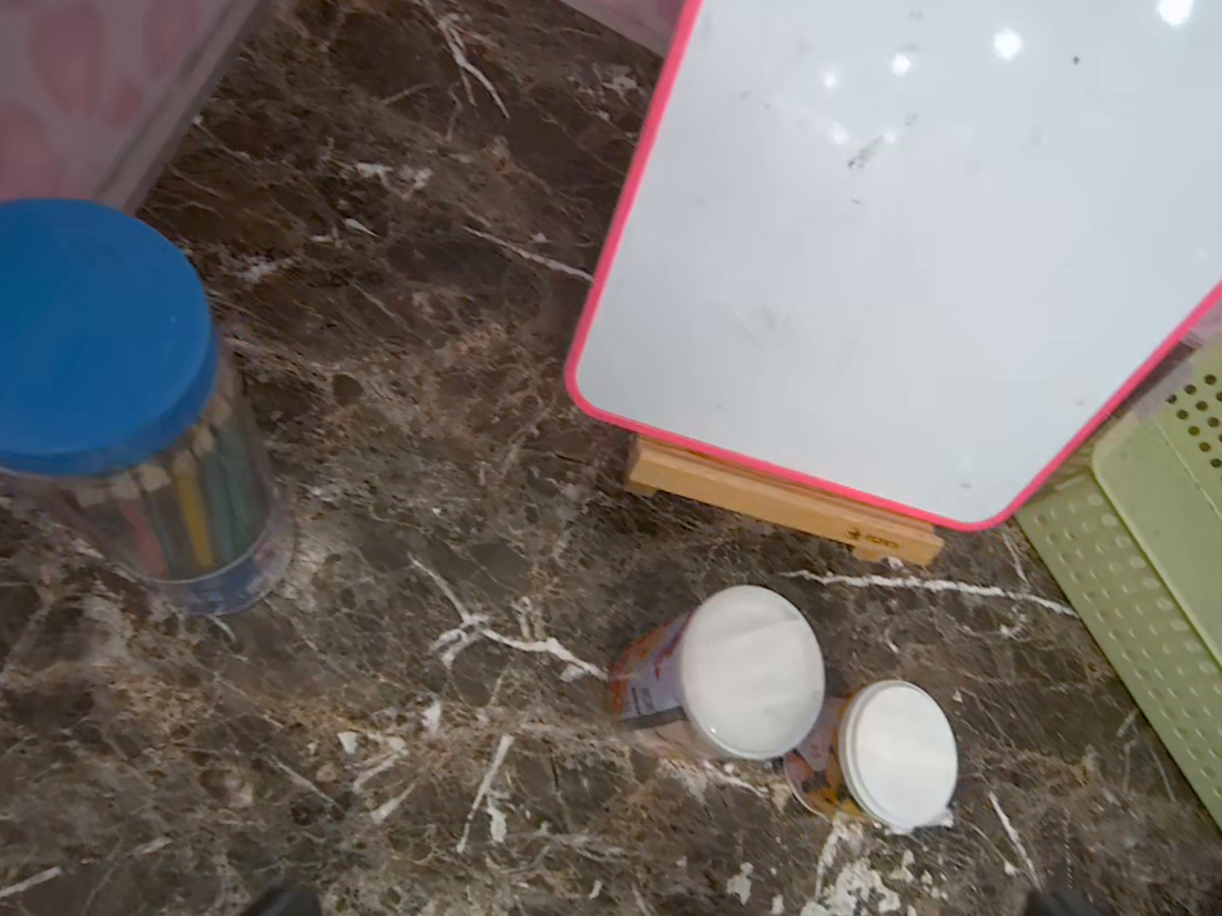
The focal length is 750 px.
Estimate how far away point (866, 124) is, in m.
0.296
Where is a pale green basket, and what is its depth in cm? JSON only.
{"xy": [1213, 551], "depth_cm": 59.7}
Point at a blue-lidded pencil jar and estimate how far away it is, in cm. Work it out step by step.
Position in the image: (52, 348)
Edges: (34, 496), (198, 278)
Apparent size = sqrt((198 - 34)^2 + (496 - 278)^2) = 273 px
Physical size: about 6.7 cm
Depth = focal length * physical size / apparent size = 750 * 6.7 / 273 = 18.4 cm
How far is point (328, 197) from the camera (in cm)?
43.6
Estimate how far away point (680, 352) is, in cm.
36.8
